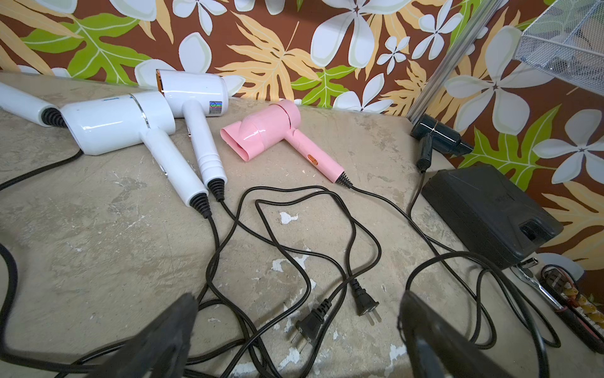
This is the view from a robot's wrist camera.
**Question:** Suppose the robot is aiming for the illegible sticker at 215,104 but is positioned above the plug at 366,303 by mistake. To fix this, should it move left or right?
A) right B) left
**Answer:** B

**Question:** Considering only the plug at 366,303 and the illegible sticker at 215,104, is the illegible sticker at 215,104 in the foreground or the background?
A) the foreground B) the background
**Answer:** B

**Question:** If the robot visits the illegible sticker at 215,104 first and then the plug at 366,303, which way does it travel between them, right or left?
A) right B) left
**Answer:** A

